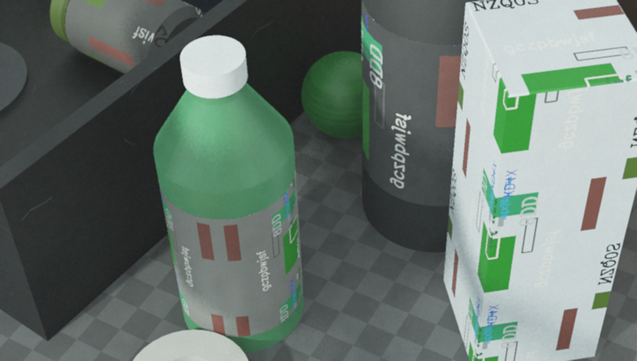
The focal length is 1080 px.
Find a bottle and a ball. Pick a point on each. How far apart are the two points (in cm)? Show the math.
Bottle: at (230, 201), depth: about 51.5 cm
Ball: at (335, 94), depth: about 68.3 cm
Offset in the image plane: about 8.3 cm
Depth offset = 68.3 - 51.5 = 16.8 cm
Total distance = sqrt(offset in the image plane^2 + depth offset^2) = sqrt(8.3^2 + 16.8^2) = 18.7 cm
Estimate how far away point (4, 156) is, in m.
0.715
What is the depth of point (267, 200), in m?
0.525
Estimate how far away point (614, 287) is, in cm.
62.4
